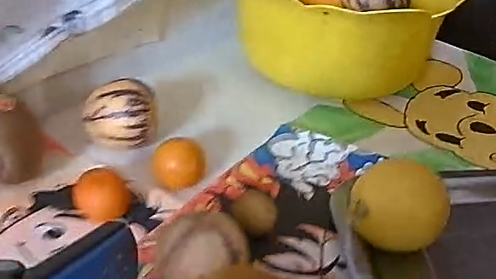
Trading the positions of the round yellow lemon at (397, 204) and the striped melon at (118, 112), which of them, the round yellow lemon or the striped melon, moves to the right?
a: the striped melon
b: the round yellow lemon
a
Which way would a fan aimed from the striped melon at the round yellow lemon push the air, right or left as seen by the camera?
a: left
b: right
b
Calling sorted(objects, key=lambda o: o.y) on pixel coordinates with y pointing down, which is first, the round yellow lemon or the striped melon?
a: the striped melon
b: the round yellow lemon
a
